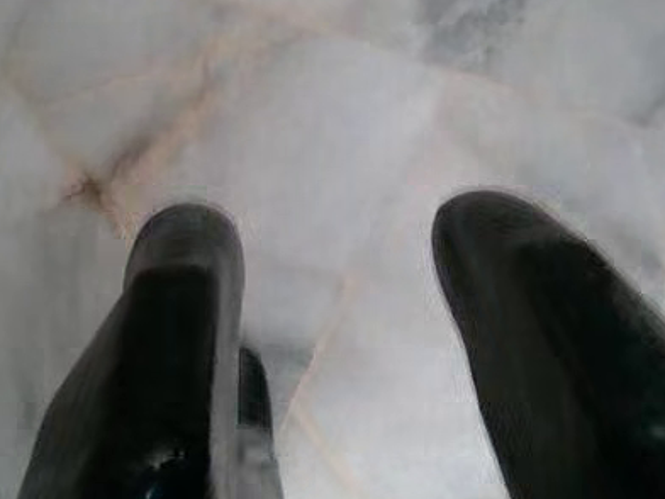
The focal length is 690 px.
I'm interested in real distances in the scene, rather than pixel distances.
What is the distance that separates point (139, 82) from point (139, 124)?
1.68 inches

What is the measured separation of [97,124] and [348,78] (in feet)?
0.821

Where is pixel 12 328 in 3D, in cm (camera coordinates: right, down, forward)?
(-30.5, 7.6, 63.1)

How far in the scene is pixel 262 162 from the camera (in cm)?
65.9

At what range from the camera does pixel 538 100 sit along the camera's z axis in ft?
2.251

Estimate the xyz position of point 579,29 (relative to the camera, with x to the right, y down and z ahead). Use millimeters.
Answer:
(243, -218, 694)

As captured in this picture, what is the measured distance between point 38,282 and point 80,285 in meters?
0.041

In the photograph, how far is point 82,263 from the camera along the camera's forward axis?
640 millimetres

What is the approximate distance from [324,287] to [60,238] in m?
0.259

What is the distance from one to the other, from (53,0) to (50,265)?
26.6 cm

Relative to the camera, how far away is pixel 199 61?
0.658 m

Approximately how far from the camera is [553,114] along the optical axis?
0.687 m

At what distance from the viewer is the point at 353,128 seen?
668 millimetres

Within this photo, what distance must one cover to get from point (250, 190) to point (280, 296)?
0.344 feet

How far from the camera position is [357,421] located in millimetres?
658

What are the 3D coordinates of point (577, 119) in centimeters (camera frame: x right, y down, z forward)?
(23.8, -12.7, 69.0)

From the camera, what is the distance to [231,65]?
660 mm

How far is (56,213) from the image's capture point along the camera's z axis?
64.0 centimetres
